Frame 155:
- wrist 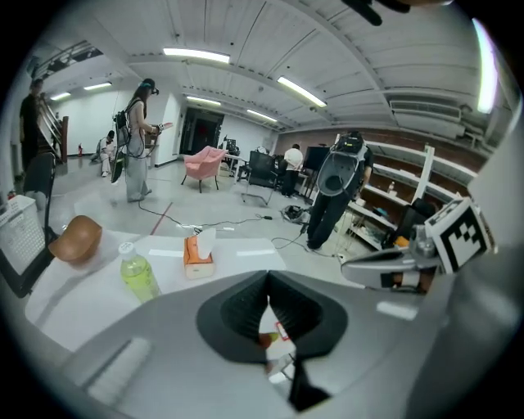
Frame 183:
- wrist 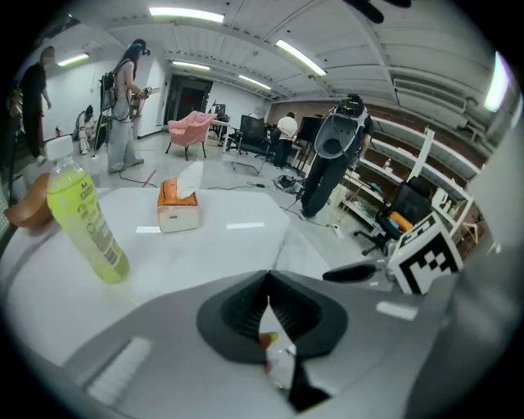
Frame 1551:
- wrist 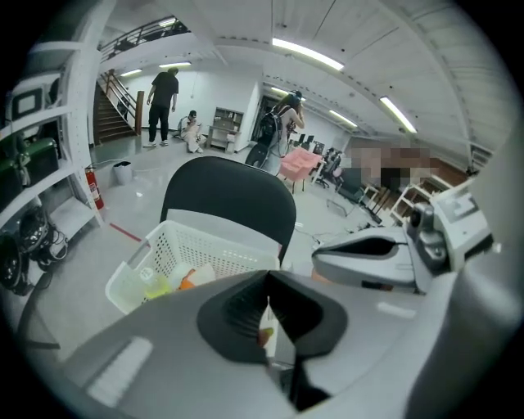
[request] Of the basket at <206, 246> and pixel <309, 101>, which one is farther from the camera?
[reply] Pixel <309, 101>
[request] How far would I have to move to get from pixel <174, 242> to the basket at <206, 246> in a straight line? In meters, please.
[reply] About 0.12 metres
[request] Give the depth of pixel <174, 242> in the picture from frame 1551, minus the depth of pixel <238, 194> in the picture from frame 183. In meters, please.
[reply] -0.14 metres
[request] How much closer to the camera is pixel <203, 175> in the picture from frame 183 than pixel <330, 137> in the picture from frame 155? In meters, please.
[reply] 1.79 metres
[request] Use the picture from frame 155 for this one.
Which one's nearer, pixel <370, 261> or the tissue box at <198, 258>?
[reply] Pixel <370, 261>
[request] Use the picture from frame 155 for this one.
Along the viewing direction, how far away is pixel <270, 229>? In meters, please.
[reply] About 1.62 metres
